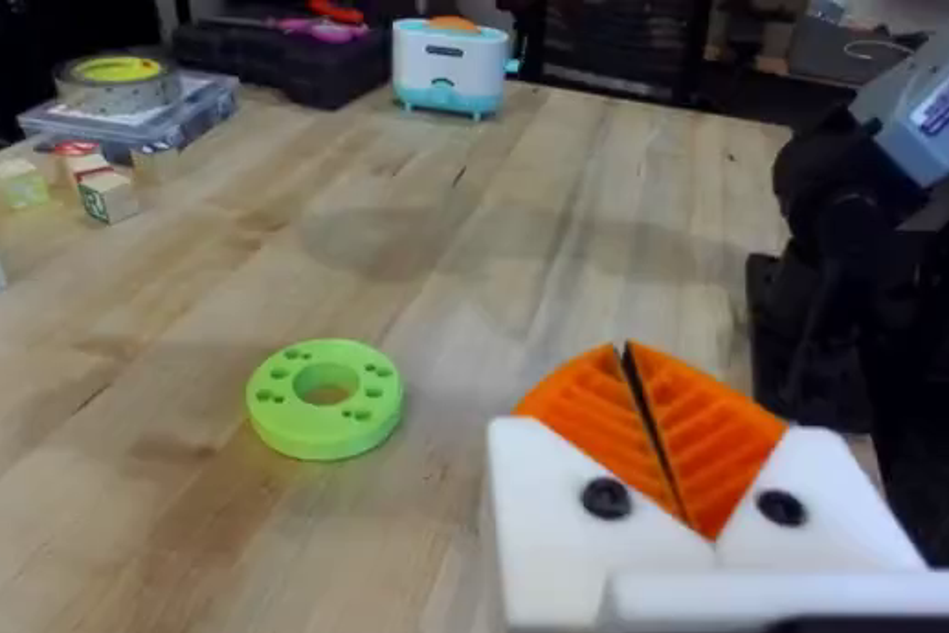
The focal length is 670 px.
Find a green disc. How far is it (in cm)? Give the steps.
Position in the image: (325, 388)
Endpoints: (246, 399), (401, 399)
Size in pixels = 401 − 246 = 155 px
True size ≈ 8.5 cm
Distance = focal length × true size / size in pixels = 670 × 8.5 / 155 = 36.7 cm
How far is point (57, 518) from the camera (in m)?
0.324
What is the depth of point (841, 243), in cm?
39.5
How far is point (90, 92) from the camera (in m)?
0.628
